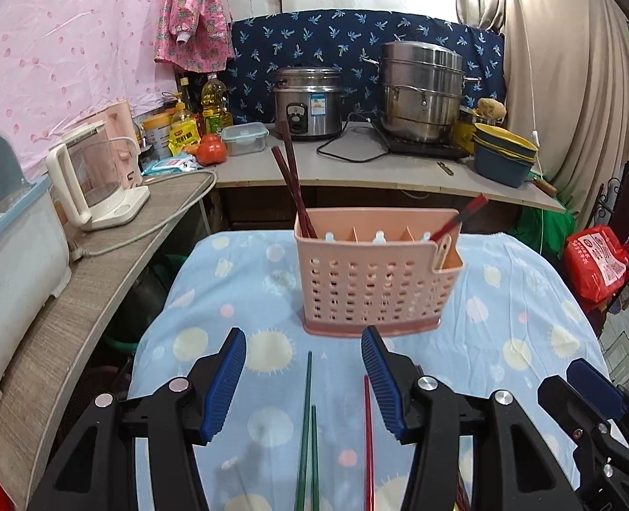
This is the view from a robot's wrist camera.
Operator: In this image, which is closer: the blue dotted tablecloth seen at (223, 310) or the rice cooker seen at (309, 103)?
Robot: the blue dotted tablecloth
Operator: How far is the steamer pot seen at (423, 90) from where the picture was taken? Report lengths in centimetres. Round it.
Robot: 63 cm
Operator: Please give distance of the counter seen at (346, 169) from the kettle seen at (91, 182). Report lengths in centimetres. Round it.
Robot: 67 cm
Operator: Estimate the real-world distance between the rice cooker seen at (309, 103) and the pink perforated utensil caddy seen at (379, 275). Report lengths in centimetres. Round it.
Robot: 72 cm
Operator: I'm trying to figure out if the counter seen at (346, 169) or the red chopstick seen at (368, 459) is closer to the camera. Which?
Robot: the red chopstick
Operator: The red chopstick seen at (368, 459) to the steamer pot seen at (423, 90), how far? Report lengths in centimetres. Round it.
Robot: 84 cm
